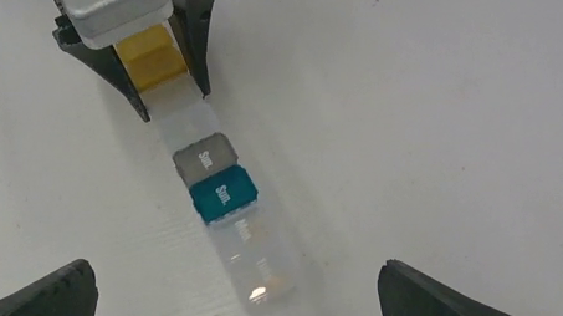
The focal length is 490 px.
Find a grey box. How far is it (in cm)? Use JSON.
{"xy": [209, 156], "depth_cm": 32.1}
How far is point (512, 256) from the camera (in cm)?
34.7
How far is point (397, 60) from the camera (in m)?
0.404
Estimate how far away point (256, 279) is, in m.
0.343
